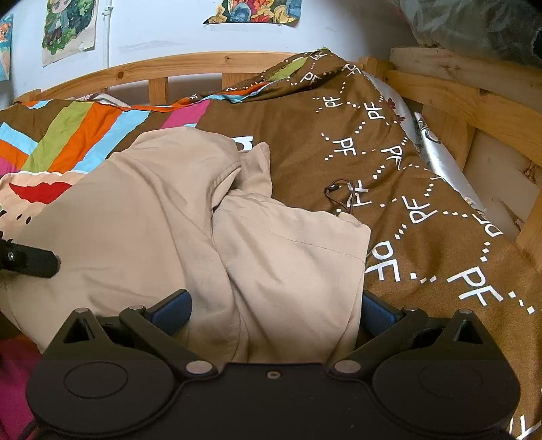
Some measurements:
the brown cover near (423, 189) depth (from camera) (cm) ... 21.5
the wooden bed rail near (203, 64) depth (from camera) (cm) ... 46.6
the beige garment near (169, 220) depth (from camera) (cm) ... 15.3
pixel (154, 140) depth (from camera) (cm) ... 23.0
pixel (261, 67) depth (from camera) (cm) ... 47.7
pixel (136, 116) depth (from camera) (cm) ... 47.0
